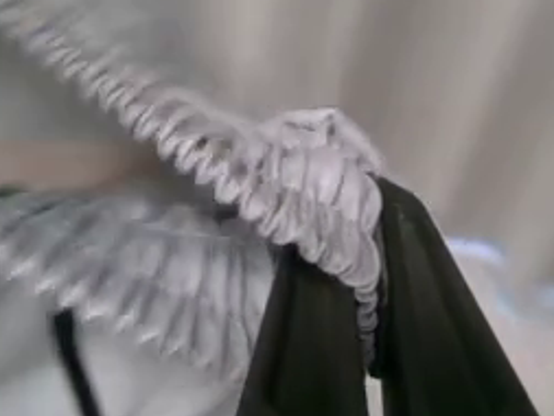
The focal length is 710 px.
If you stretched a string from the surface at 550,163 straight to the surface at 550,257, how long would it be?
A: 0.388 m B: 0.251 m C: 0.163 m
C
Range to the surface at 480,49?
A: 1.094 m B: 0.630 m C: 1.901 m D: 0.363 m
A
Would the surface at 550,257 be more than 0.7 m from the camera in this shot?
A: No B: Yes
B
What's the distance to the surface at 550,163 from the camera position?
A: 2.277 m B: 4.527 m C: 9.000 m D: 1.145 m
D
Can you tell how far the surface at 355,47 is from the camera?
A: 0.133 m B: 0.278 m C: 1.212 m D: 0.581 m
C
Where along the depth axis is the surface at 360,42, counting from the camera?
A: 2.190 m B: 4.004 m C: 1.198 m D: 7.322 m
C
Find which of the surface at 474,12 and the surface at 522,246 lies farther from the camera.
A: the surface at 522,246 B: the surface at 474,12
A
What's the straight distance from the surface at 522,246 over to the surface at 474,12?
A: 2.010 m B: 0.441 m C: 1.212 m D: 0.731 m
B
